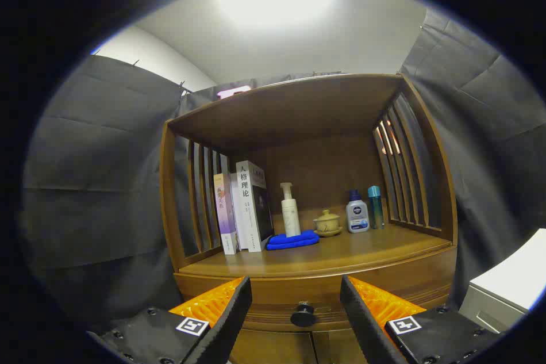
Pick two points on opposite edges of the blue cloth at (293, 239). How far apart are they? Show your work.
Physical size ~ 13.3 cm
Opposite edges: (267, 244), (318, 236)
Size in the image = sqrt((318 - 267)**2 + (244 - 236)**2) = 52 px
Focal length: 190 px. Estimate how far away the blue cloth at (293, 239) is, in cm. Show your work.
Depth = focal length * physical size / size in the image = 190 * 13.3 / 52 = 48.6 cm
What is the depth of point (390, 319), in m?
0.07
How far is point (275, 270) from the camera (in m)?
0.30
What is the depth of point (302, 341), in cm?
24.7
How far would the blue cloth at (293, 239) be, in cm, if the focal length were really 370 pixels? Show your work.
Depth = focal length * physical size / size in the image = 370 * 13.3 / 52 = 94.6 cm
